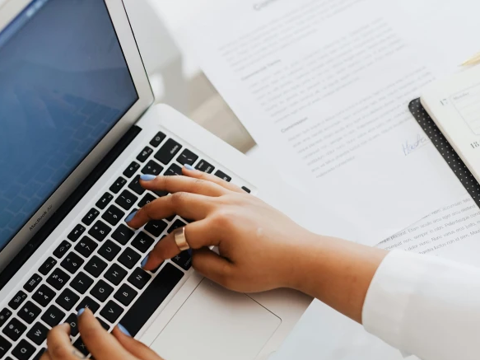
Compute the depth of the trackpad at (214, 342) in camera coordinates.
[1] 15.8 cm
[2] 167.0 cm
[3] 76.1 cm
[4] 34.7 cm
3
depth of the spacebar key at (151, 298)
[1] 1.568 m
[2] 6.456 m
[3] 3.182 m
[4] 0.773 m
4
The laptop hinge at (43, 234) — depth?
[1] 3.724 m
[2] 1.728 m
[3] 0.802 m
3
